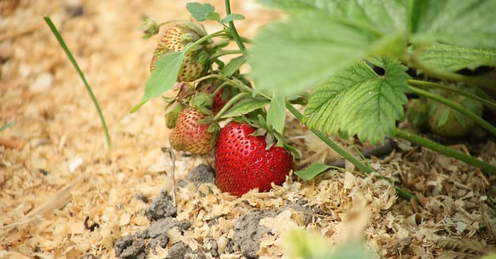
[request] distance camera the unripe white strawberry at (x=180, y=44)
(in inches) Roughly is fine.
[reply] 14 inches.
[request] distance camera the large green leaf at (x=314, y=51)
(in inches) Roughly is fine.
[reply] 9 inches.
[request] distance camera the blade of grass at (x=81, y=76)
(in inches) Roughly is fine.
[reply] 15 inches.
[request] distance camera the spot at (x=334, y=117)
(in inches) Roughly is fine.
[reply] 12 inches.
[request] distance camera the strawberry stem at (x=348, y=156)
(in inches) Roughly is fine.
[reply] 13 inches.
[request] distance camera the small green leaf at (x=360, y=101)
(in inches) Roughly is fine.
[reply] 12 inches.
